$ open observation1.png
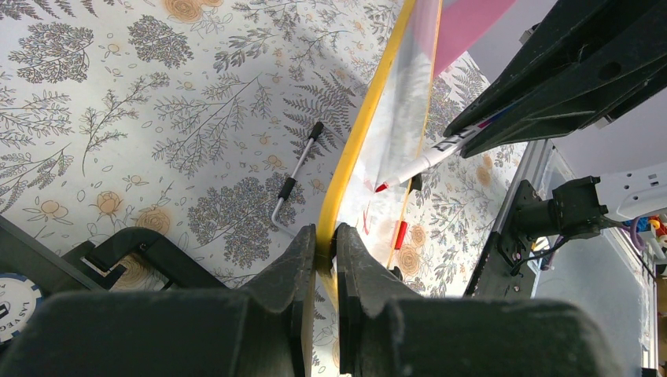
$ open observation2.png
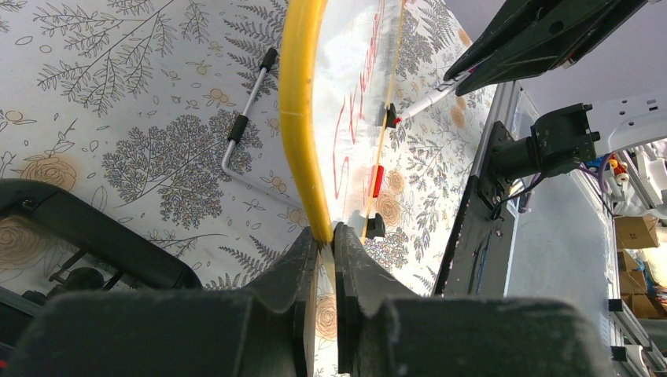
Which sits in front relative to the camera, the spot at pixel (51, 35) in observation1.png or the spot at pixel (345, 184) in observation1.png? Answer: the spot at pixel (345, 184) in observation1.png
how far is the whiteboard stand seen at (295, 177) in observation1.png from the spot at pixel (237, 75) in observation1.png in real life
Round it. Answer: 0.14m
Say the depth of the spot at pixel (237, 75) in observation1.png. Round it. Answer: 0.39m
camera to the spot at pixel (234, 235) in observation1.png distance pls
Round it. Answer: 0.34m
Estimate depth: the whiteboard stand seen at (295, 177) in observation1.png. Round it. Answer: 0.40m
